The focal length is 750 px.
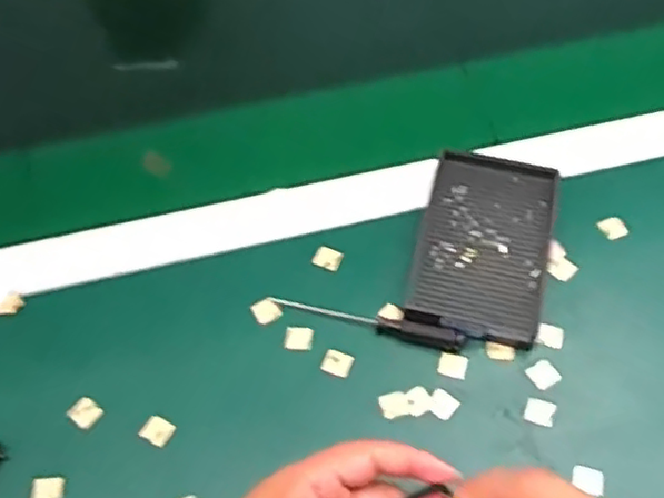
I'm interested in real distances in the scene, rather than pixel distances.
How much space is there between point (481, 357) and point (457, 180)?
13.2 centimetres

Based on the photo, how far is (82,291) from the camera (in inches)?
20.85

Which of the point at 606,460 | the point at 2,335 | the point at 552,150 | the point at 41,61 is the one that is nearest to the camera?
the point at 606,460

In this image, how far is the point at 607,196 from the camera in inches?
21.87

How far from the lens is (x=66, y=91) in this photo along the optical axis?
104.7cm

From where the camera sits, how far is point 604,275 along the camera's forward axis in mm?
528

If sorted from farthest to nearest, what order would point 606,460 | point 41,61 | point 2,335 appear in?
point 41,61 → point 2,335 → point 606,460

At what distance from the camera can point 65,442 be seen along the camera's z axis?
1.554ft

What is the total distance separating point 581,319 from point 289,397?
205 millimetres

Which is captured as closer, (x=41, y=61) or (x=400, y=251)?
(x=400, y=251)

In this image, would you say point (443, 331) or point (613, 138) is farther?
point (613, 138)

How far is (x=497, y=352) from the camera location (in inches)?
19.54

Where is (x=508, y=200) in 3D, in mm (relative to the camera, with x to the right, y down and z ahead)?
(128, -35, 541)

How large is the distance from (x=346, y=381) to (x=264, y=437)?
2.51 inches

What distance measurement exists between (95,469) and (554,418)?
0.29 metres

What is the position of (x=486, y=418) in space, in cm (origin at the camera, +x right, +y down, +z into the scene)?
(9.8, 10.8, 47.4)

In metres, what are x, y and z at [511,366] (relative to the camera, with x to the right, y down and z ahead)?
(0.118, 0.077, 0.493)

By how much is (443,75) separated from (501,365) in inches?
10.59

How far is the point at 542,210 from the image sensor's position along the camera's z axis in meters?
0.53

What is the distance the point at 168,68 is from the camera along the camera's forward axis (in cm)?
121.4

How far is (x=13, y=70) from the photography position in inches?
37.19

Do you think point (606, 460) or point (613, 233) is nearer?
point (606, 460)

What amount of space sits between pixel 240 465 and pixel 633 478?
9.50 inches
